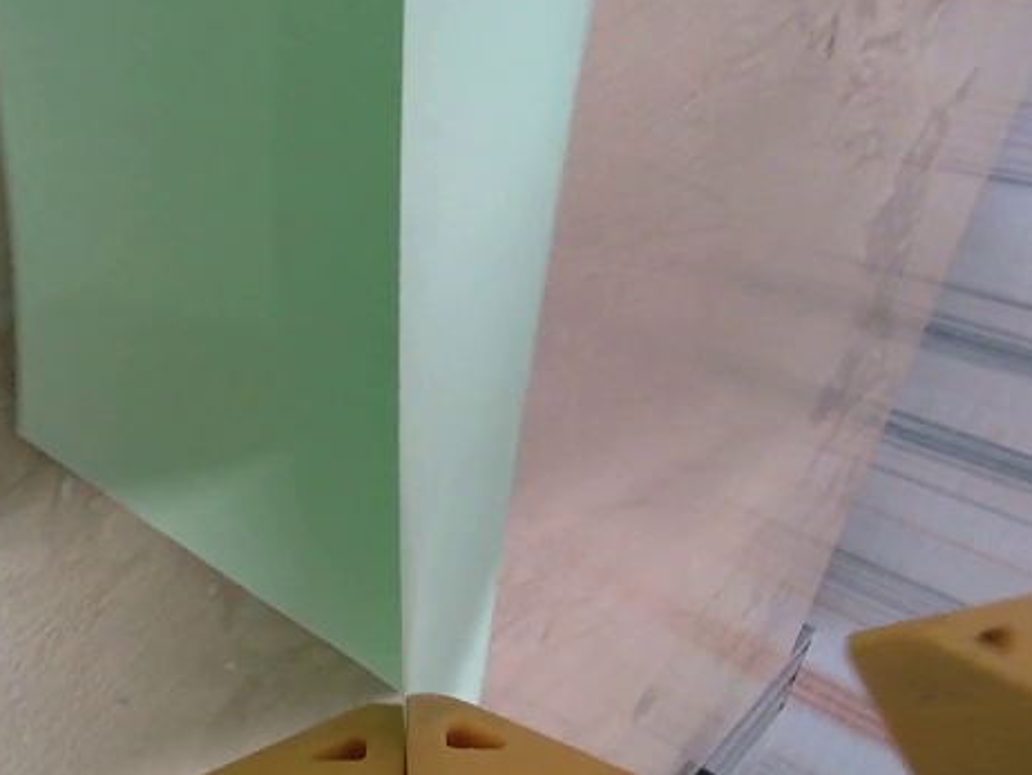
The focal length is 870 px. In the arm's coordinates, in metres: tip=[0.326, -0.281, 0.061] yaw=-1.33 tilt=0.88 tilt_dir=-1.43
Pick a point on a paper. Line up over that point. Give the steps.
Paper: pixel (224, 224)
Going straight down, the gripper lands at: (150, 562)
Gap right in the image: about -0.001 m
Gap up in the image: about 0.053 m
Image right, in the arm's axes = (cos(yaw), sin(yaw)) = (cos(-1.33), sin(-1.33)) = (0.238, -0.971)
Image up, in the arm's axes = (-sin(yaw), cos(yaw)) = (0.971, 0.238)
Move = gap right * image right + gap up * image up = -0.001 * (0.238, -0.971) + 0.053 * (0.971, 0.238) = (0.051, 0.014) m
Target = tip + move = (0.326, -0.281) + (0.051, 0.014) = (0.377, -0.267) m
Length of the move = sqrt(0.051^2 + 0.014^2) = 0.053 m
Lined up already (within 0.02 m)? 0.053 >= 0.02, so no
